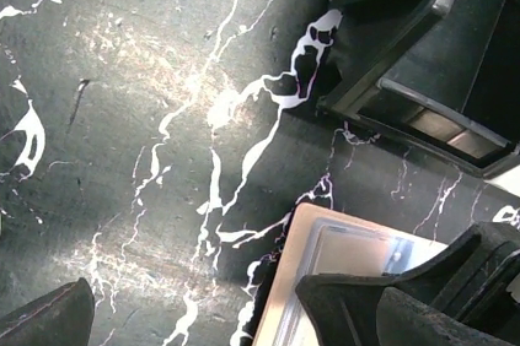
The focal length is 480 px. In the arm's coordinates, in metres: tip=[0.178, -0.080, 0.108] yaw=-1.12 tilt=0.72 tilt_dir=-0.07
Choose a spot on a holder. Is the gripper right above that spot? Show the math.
Holder: pixel (274, 320)
Spot straight below the gripper: (157, 226)
Error right in the picture ≈ 0.060 m
Error up in the picture ≈ -0.057 m
Picture right, in the arm's axes = (cos(yaw), sin(yaw)) = (cos(-1.12), sin(-1.12)) = (0.436, -0.900)
Picture up, in the arm's axes = (-sin(yaw), cos(yaw)) = (0.900, 0.436)
Move = error right * picture right + error up * picture up = 0.060 * (0.436, -0.900) + (-0.057) * (0.900, 0.436) = (-0.025, -0.079) m
Target = tip + move = (0.178, -0.080) + (-0.025, -0.079) = (0.153, -0.159) m
Length of the move = sqrt((-0.025)^2 + (-0.079)^2) = 0.083 m
Lined up (within 0.02 m)? 0.083 >= 0.02, so no
